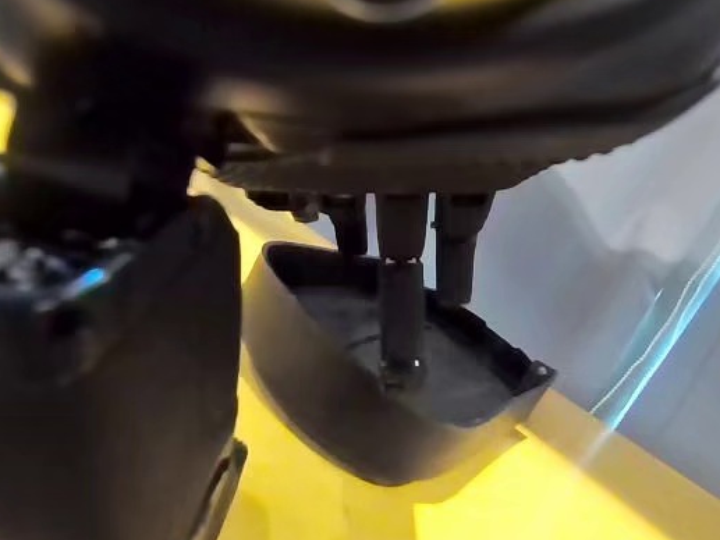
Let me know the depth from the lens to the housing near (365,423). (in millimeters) 156
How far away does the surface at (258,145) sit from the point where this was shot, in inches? 2.4
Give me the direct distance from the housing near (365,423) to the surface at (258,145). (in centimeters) 12.2
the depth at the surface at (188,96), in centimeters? 5.1
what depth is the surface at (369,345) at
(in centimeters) 20.0
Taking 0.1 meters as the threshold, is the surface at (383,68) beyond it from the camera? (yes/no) No
